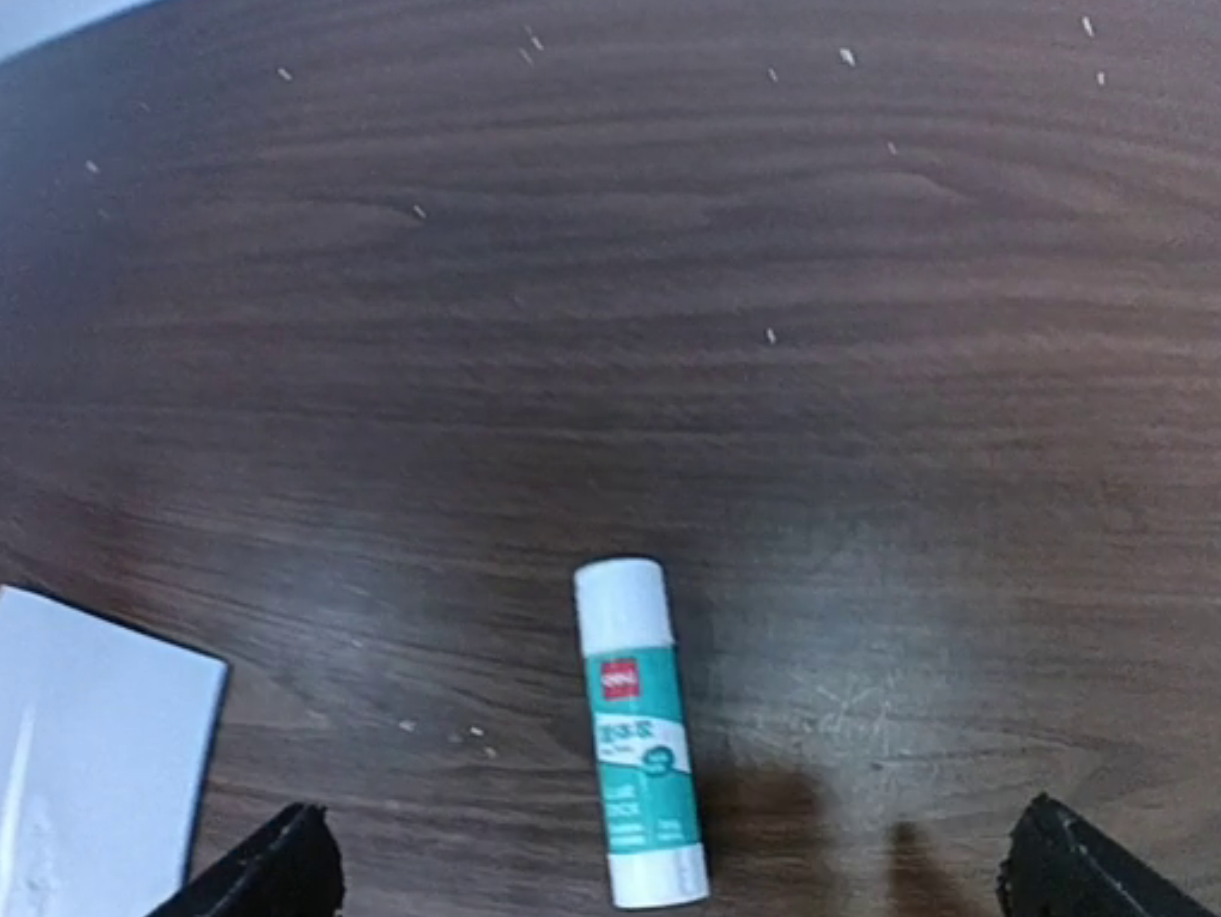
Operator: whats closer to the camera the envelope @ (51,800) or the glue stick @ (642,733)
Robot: The glue stick.
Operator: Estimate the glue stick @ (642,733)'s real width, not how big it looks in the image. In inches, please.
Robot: 0.9 in.
